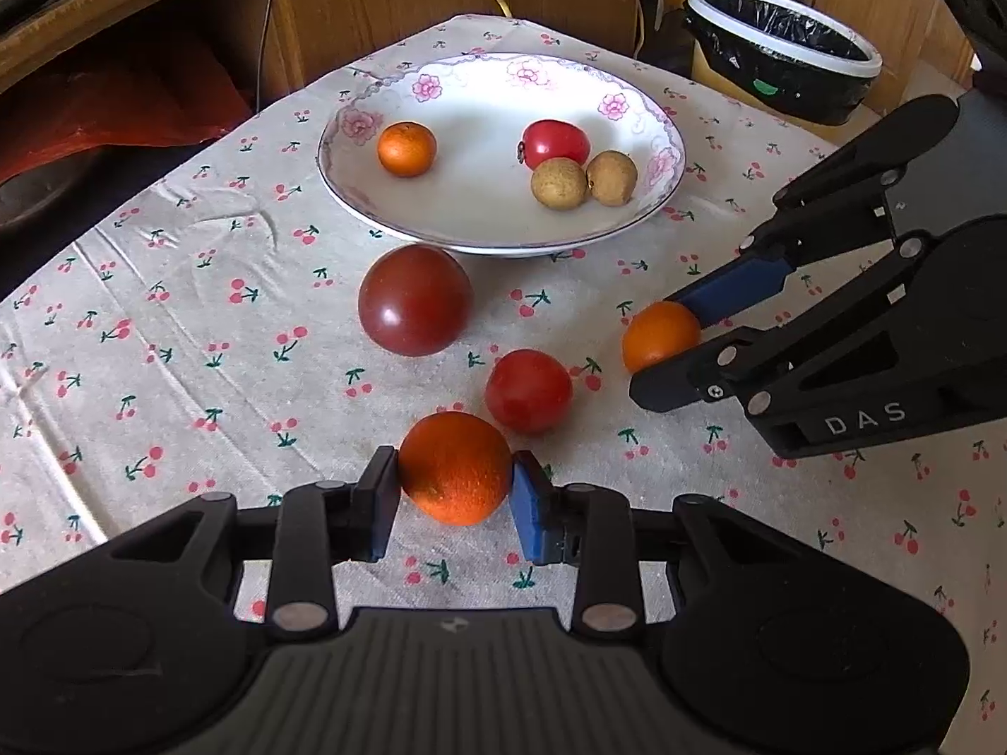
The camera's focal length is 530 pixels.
how wide would u say the dark red tomato at (529,385) is
Roughly is fine. Reply in plain English.
29 mm or so.

What distance is the white floral bowl at (475,203) from the camera at? Roughly is fine. Reply in plain English.
About 252 mm from the camera.

how far apart the cherry-print cloth at (188,349) and the white floral bowl at (475,203)
Roughly is fine. Reply in plain English.
It's about 152 mm.

